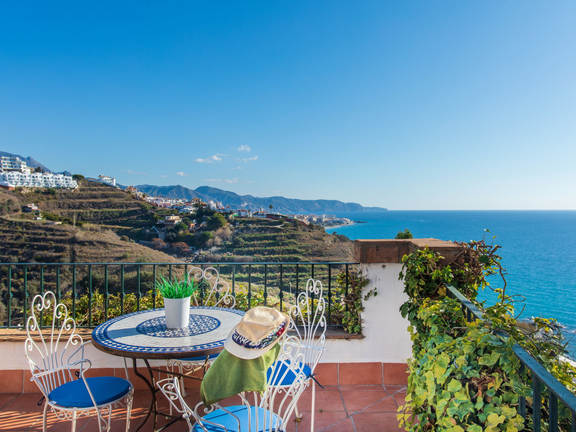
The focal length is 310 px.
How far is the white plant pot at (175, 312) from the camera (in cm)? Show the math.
Opposite edges: (177, 298), (177, 328)
Real size ≈ 18.3 cm
Size in the image = 328 - 298 = 30 px
Depth = focal length * real size / size in the image = 310 * 18.3 / 30 = 189.1 cm
